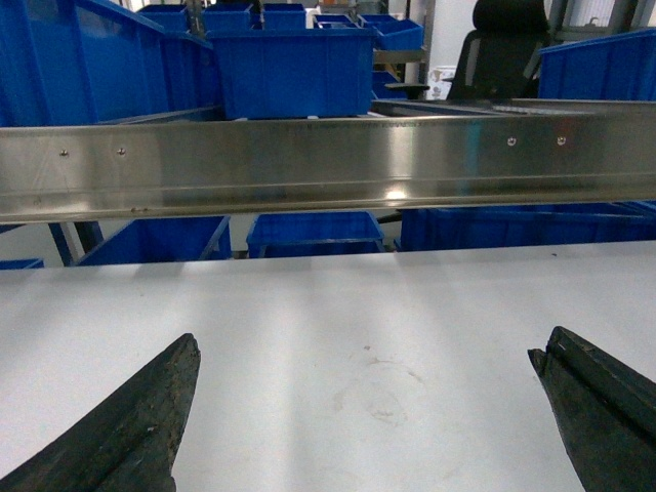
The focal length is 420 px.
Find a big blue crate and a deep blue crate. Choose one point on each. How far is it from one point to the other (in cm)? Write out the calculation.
Big blue crate: pixel (613, 67), depth: about 97.9 cm
Deep blue crate: pixel (331, 89), depth: about 87.1 cm
Difference across the image: about 67.5 cm
Depth difference = 97.9 - 87.1 = 10.8 cm
Distance = sqrt(difference across the image^2 + depth difference^2) = sqrt(67.5^2 + 10.8^2) = 68.4 cm
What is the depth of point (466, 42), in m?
1.783
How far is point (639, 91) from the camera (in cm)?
92.5
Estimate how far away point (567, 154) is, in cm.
46.5
